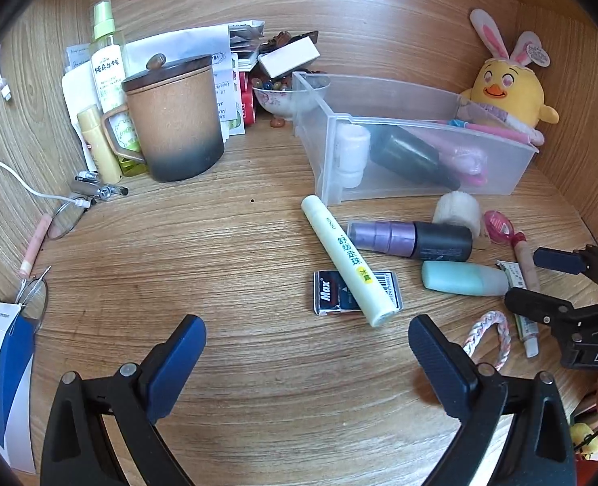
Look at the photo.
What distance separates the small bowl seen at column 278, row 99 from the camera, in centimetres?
27.2 centimetres
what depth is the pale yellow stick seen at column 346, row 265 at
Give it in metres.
0.131 metres
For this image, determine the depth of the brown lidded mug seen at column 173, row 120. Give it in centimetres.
17.4 centimetres
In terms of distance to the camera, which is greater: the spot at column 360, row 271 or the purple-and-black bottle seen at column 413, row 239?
The purple-and-black bottle seen at column 413, row 239
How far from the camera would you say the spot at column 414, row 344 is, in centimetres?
9.6 centimetres
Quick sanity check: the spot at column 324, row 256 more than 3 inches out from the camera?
Yep
